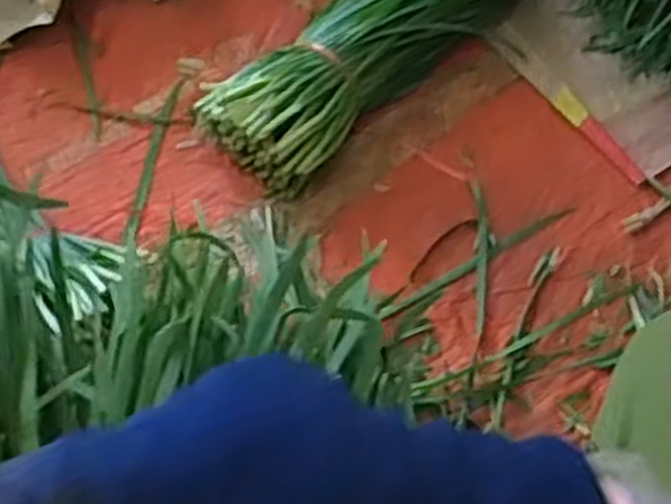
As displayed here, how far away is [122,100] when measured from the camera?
106.1 cm

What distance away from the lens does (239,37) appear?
1103 millimetres

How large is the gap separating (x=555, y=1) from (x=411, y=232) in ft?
1.10

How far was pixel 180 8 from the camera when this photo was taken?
111.2cm

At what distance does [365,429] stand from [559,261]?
0.71 meters

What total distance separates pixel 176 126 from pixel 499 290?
1.200 ft

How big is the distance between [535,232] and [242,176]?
0.29 metres

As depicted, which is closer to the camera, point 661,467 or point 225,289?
point 225,289

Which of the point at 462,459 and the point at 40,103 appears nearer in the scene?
the point at 462,459

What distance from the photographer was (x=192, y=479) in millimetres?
260

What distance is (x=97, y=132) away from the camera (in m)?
1.05

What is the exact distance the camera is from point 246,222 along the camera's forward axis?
984 mm

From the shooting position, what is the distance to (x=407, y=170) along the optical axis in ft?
3.35

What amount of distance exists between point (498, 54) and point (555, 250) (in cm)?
24.1

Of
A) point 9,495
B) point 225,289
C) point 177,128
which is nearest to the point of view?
point 9,495

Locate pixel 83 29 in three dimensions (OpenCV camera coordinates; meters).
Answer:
(-0.265, -0.234, 1.086)

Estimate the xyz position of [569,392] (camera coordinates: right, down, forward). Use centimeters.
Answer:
(20.9, 12.5, 90.8)

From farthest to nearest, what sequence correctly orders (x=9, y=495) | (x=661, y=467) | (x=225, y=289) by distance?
(x=661, y=467)
(x=225, y=289)
(x=9, y=495)

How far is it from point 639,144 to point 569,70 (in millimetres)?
106

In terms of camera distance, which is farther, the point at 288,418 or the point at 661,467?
the point at 661,467

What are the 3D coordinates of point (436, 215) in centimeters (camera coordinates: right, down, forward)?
(9.9, -3.6, 99.9)

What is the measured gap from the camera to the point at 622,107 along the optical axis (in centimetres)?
106.1

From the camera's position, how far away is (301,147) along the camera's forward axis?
37.71 inches
